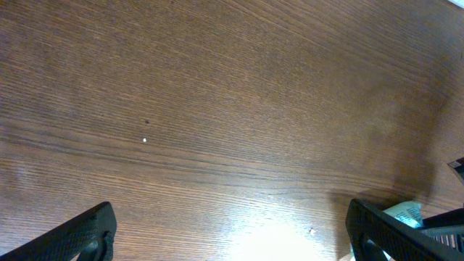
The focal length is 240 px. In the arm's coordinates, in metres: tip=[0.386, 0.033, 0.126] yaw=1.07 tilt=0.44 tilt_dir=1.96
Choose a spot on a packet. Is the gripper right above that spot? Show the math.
Packet: at (407, 212)
Where the gripper would land: (190, 149)
Gap right in the image ≈ 0.277 m
Gap up in the image ≈ -0.094 m
Image right, in the arm's axes = (cos(yaw), sin(yaw)) = (cos(1.07), sin(1.07)) = (0.480, 0.877)
Image up, in the arm's axes = (-sin(yaw), cos(yaw)) = (-0.877, 0.480)
Move = gap right × image right + gap up × image up = 0.277 × (0.480, 0.877) + (-0.094) × (-0.877, 0.480) = (0.215, 0.198) m
Goal = tip + move = (0.386, 0.033) + (0.215, 0.198) = (0.601, 0.231) m
Length of the move = √(0.215² + 0.198²) = 0.292 m
Lined up (within 0.02 m)? 0.292 ≥ 0.02, so no
